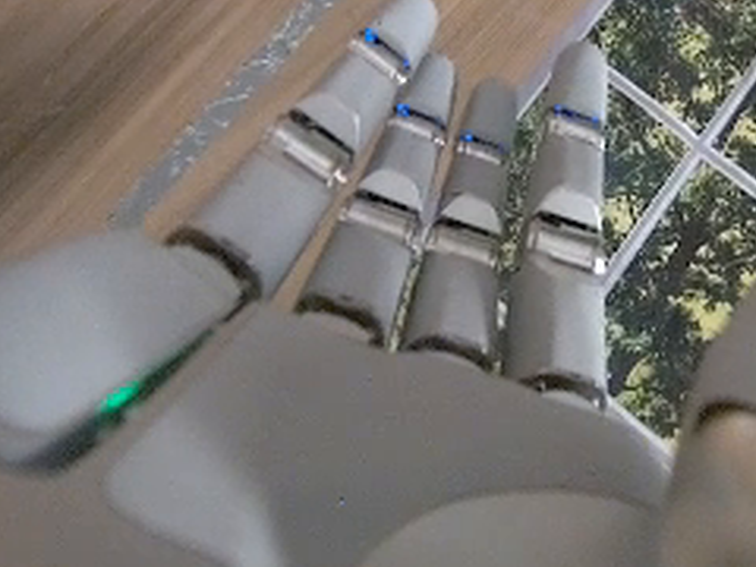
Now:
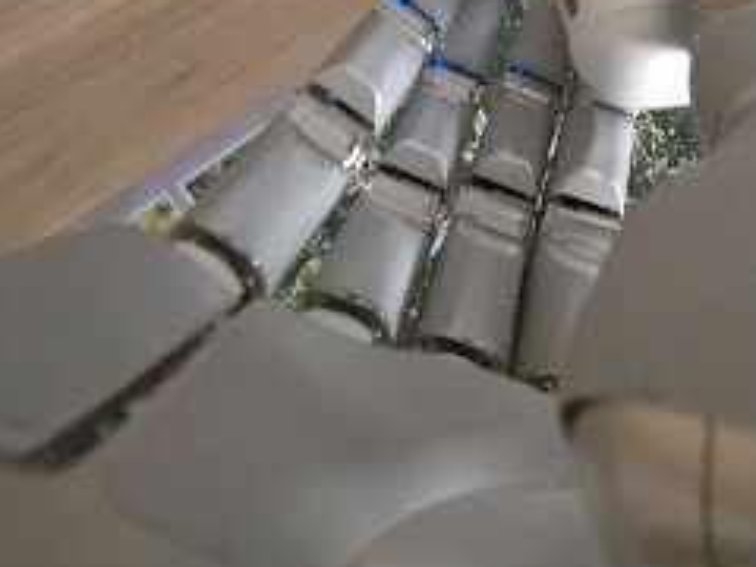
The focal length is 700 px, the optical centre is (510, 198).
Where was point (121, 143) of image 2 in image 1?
hidden
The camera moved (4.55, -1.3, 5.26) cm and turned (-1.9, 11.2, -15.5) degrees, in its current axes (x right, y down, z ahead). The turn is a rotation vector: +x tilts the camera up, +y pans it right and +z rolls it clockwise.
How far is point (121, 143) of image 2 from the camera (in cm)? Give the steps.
Same point in image 1: hidden, so can't triangulate
Depth by eye ≈ 40.2 cm
